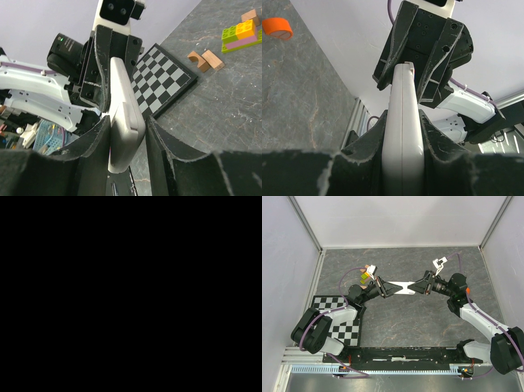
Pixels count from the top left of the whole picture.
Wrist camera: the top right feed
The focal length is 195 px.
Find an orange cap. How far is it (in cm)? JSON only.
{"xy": [276, 27], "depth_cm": 44.1}
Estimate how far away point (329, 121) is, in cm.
53.4
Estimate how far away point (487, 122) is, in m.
0.500
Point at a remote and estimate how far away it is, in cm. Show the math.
Location: (402, 128)
Opposite edges: (385, 128), (420, 128)
Apparent size = 420 - 385 = 35 px
Physical size ≈ 1.6 cm
Depth = focal length * physical size / apparent size = 195 * 1.6 / 35 = 8.9 cm
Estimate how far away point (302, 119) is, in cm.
43.5
